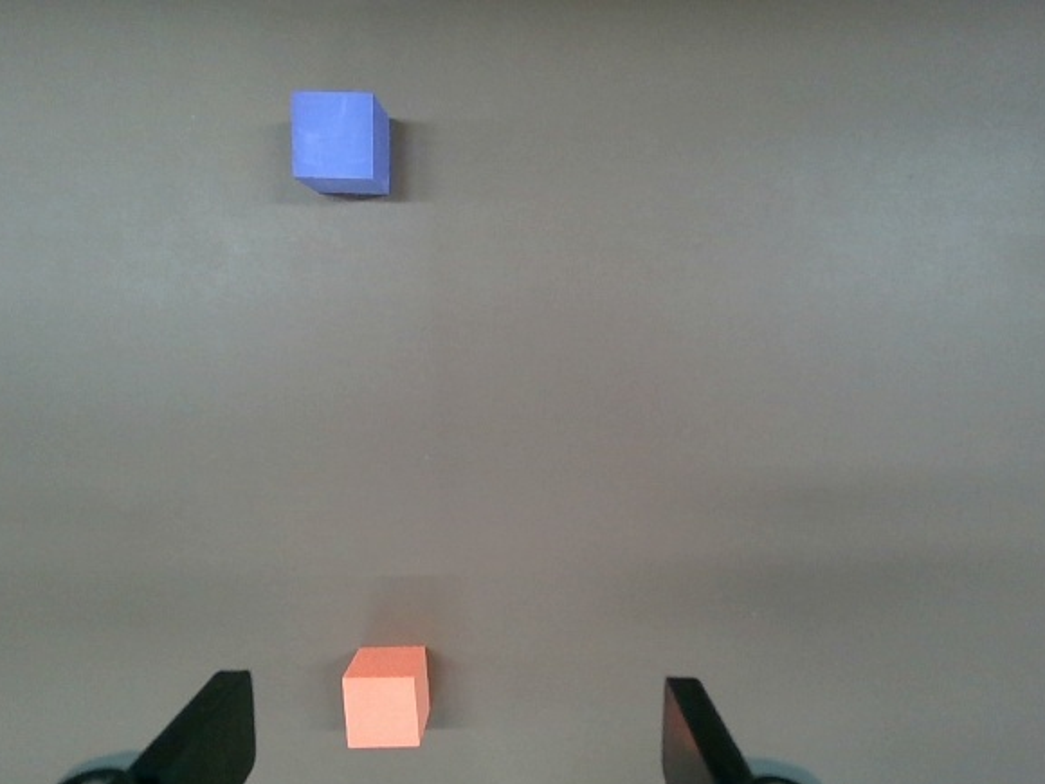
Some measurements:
measured depth of the blue block located at <339, 130> = 0.504m
true width of the blue block located at <339, 130> = 0.070m
